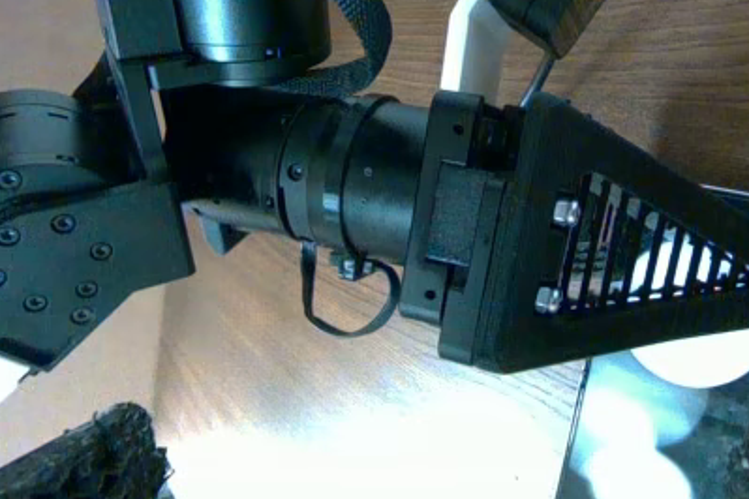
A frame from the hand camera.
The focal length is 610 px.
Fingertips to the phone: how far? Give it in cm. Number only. 18.6
